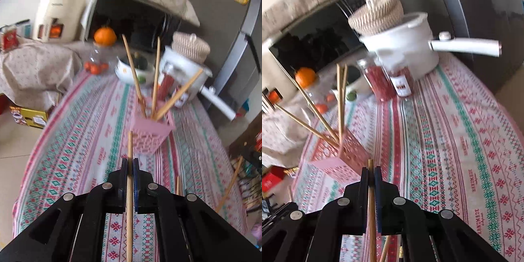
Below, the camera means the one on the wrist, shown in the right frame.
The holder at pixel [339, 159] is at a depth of 23.5 centimeters.
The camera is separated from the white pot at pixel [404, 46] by 37.1 centimeters.
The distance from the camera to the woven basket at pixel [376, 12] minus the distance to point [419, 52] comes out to -9.2 centimeters.
